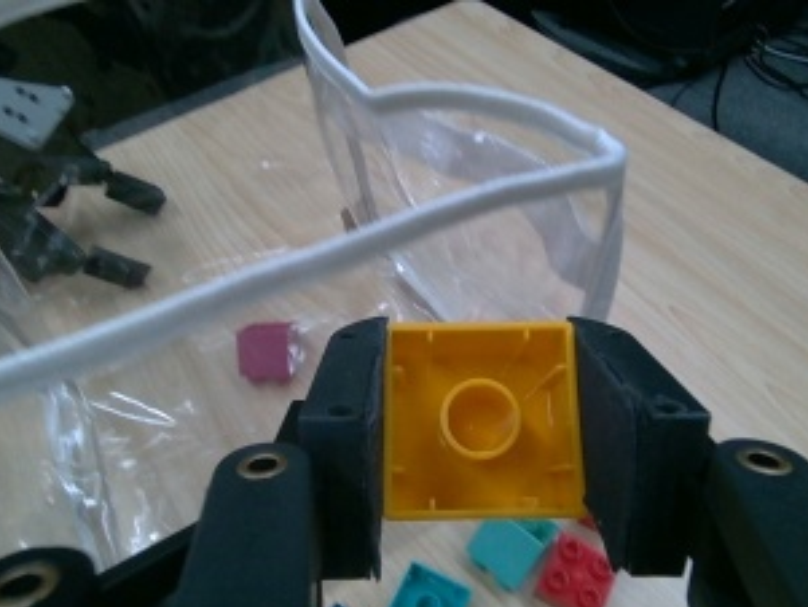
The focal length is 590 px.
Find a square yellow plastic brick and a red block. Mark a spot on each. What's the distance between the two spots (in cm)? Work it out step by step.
Square yellow plastic brick: at (479, 380), depth ≈ 9.5 cm
Red block: at (575, 584), depth ≈ 27.5 cm
Difference across the image ≈ 13.0 cm
Depth difference = 27.5 - 9.5 = 18.0 cm
Total distance = √(difference across the image² + depth difference²) = √(13.0² + 18.0²) = 22.2 cm
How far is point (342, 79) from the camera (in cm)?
20.9
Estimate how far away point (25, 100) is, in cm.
33.8
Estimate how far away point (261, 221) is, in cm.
45.2
